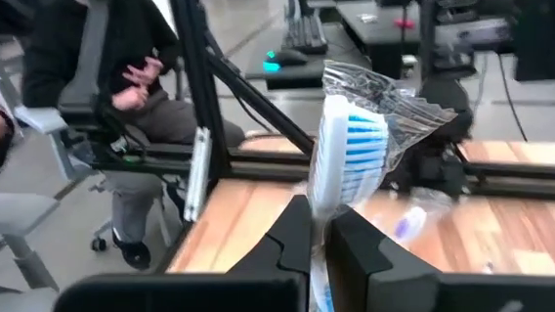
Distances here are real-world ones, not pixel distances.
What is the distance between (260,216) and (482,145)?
46.5 cm

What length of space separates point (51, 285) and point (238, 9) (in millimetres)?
5163

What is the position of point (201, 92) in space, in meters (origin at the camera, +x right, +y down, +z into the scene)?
(-0.118, -0.100, 0.501)

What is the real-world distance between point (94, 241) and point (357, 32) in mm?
1491

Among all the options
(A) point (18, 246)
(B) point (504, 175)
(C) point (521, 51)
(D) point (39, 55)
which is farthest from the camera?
(D) point (39, 55)

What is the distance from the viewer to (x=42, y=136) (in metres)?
2.594

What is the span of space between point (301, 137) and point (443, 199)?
0.244 meters

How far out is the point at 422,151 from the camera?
0.492 m

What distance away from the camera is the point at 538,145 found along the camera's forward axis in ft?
1.975

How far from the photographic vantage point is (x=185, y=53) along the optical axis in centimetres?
46.6

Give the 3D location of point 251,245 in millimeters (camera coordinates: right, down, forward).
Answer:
(-37, 129, 457)

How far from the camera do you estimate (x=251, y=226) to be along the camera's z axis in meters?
0.491

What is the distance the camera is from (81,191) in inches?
76.36

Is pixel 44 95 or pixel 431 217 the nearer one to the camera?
pixel 431 217

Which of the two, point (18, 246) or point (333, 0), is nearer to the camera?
point (18, 246)

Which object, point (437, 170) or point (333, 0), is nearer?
point (437, 170)

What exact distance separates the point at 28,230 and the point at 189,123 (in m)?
0.765

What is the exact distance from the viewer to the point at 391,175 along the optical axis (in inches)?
20.33

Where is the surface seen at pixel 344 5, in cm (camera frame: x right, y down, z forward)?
(26.4, -59.1, 123.2)

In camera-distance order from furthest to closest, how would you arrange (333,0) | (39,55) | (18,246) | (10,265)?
(333,0), (10,265), (39,55), (18,246)

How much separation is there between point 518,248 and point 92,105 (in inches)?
27.56

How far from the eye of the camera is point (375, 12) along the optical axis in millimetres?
1073

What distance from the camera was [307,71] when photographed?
0.870m
